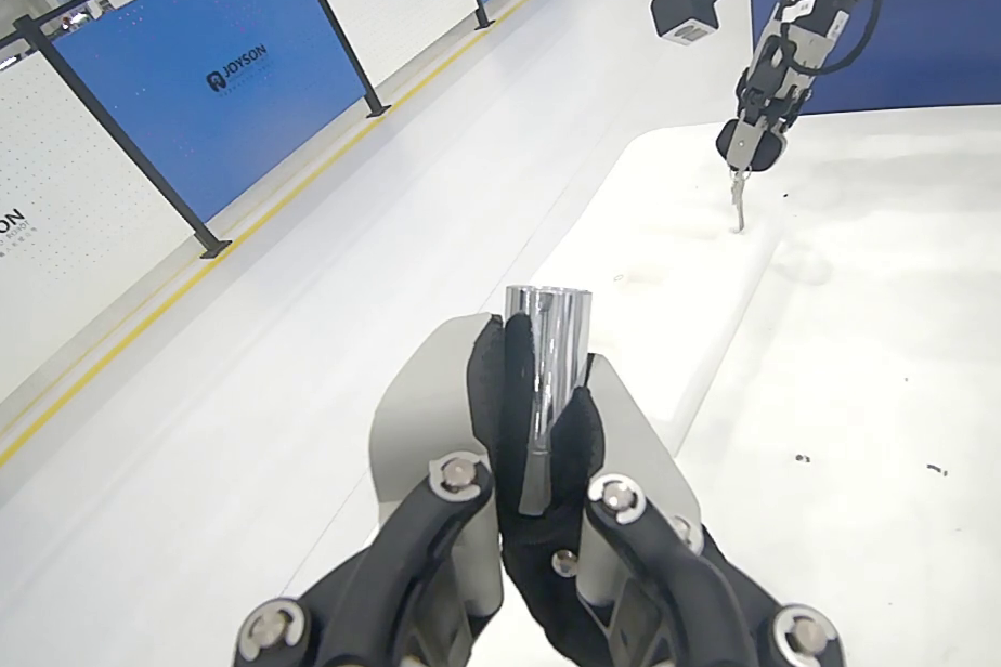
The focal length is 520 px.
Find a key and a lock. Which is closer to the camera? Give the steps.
Key: pixel (738, 203), depth ≈ 50.1 cm
Lock: pixel (550, 313), depth ≈ 11.9 cm
Compare the depths: 11.9 < 50.1
Closer: lock
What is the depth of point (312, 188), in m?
2.862
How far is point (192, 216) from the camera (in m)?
2.587
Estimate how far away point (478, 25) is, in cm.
408.2
